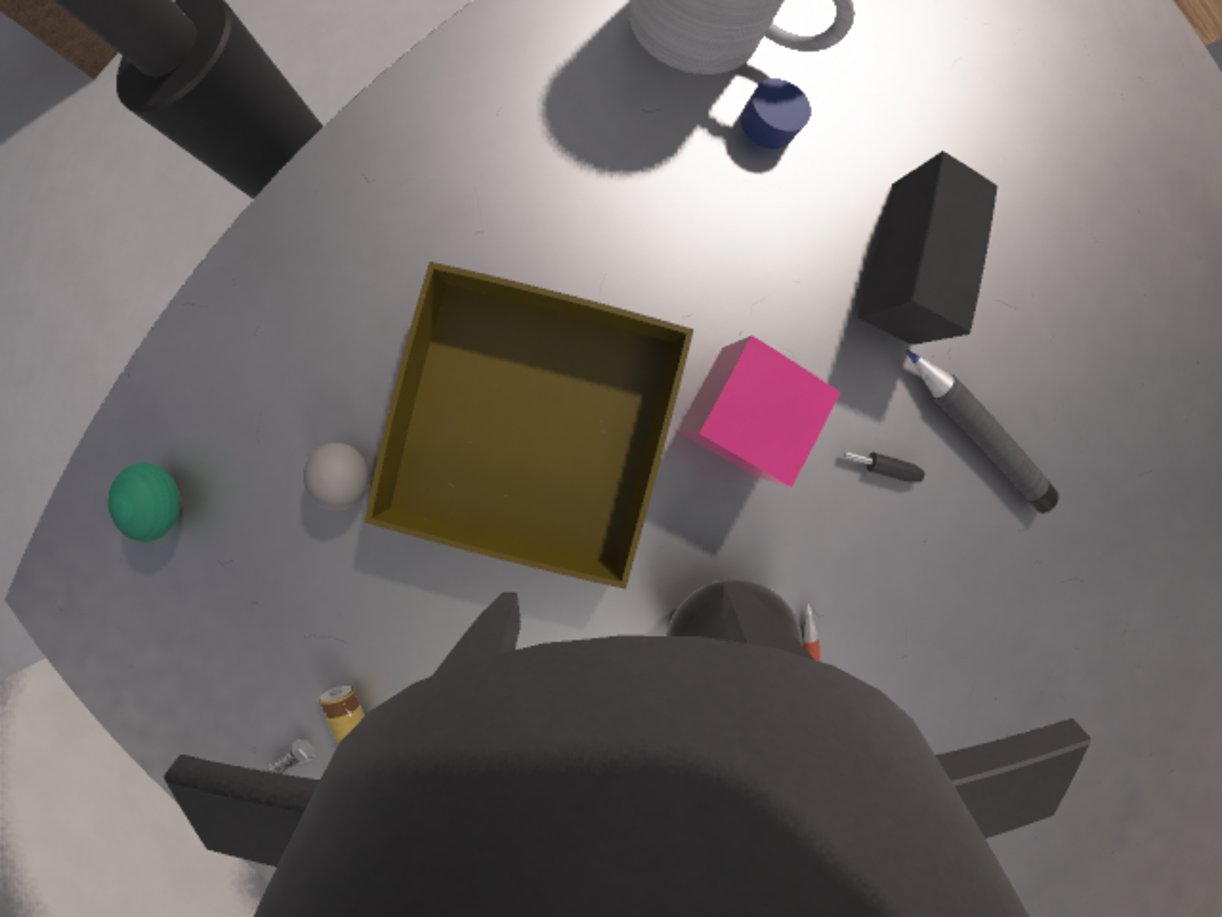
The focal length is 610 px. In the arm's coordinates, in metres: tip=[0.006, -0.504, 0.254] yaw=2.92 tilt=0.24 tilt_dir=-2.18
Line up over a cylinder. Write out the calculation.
Cylinder: at (776, 113)
Spot straight below the gripper: (583, 496)
Gap right in the picture ≈ 0.105 m
Gap up in the picture ≈ 0.195 m
Picture right, in the arm's axes = (cos(yaw), sin(yaw)) = (cos(2.92), sin(2.92)) = (-0.976, 0.220)
Picture up, in the arm's axes = (-sin(yaw), cos(yaw)) = (-0.220, -0.976)
Move = gap right · picture right + gap up · picture up = 0.105 · (-0.976, 0.220) + 0.195 · (-0.220, -0.976) = (-0.145, -0.167) m
Target = tip + move = (0.006, -0.504) + (-0.145, -0.167) = (-0.139, -0.671) m
Distance to move = √((-0.145)² + (-0.167)²) = 0.221 m
Already lined up (within 0.02 m)? 0.221 ≥ 0.02, so no
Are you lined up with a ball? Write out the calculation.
Ball: at (337, 476)
Spot straight below the gripper: (583, 496)
Gap right in the picture ≈ -0.115 m
Gap up in the picture ≈ 0.017 m
Picture right, in the arm's axes = (cos(yaw), sin(yaw)) = (cos(2.92), sin(2.92)) = (-0.976, 0.220)
Picture up, in the arm's axes = (-sin(yaw), cos(yaw)) = (-0.220, -0.976)
Move = gap right · picture right + gap up · picture up = -0.115 · (-0.976, 0.220) + 0.017 · (-0.220, -0.976) = (0.109, -0.042) m
Target = tip + move = (0.006, -0.504) + (0.109, -0.042) = (0.115, -0.546) m
Distance to move = √(0.109² + (-0.042)²) = 0.117 m
Lined up (within 0.02 m)? 0.117 ≥ 0.02, so no
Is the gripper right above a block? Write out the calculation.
Block: at (760, 411)
Spot straight below the gripper: (583, 496)
Gap right in the picture ≈ 0.075 m
Gap up in the picture ≈ 0.039 m
Picture right, in the arm's axes = (cos(yaw), sin(yaw)) = (cos(2.92), sin(2.92)) = (-0.976, 0.220)
Picture up, in the arm's axes = (-sin(yaw), cos(yaw)) = (-0.220, -0.976)
Move = gap right · picture right + gap up · picture up = 0.075 · (-0.976, 0.220) + 0.039 · (-0.220, -0.976) = (-0.082, -0.022) m
Target = tip + move = (0.006, -0.504) + (-0.082, -0.022) = (-0.076, -0.526) m
Distance to move = √((-0.082)² + (-0.022)²) = 0.085 m
Lined up (within 0.02 m)? 0.085 ≥ 0.02, so no
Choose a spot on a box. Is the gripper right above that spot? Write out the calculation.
Box: at (930, 253)
Spot straight below the gripper: (583, 496)
Gap right in the picture ≈ 0.166 m
Gap up in the picture ≈ 0.113 m
Picture right, in the arm's axes = (cos(yaw), sin(yaw)) = (cos(2.92), sin(2.92)) = (-0.976, 0.220)
Picture up, in the arm's axes = (-sin(yaw), cos(yaw)) = (-0.220, -0.976)
Move = gap right · picture right + gap up · picture up = 0.166 · (-0.976, 0.220) + 0.113 · (-0.220, -0.976) = (-0.187, -0.074) m
Target = tip + move = (0.006, -0.504) + (-0.187, -0.074) = (-0.181, -0.578) m
Distance to move = √((-0.187)² + (-0.074)²) = 0.201 m
Lined up (within 0.02 m)? 0.201 ≥ 0.02, so no
